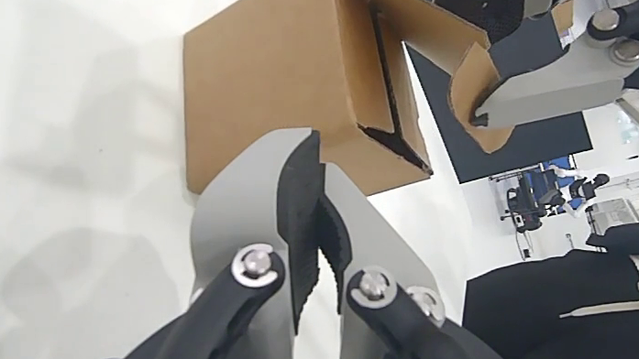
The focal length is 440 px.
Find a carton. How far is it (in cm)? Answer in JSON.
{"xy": [310, 49], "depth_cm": 16.7}
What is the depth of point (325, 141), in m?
0.156
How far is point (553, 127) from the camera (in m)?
1.067
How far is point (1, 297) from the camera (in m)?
0.116
